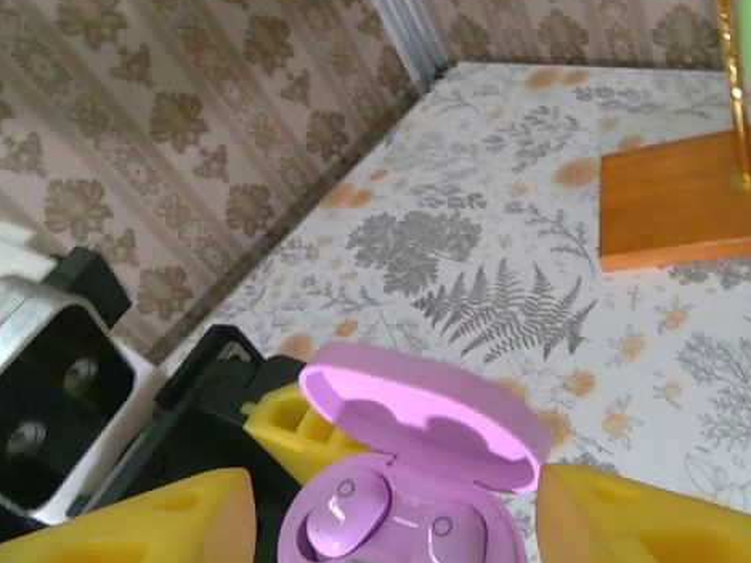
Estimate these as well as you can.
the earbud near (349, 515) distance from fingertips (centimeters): 5
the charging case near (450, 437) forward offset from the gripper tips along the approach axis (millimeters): 47
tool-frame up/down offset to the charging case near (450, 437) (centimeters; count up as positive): -3
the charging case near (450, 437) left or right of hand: right
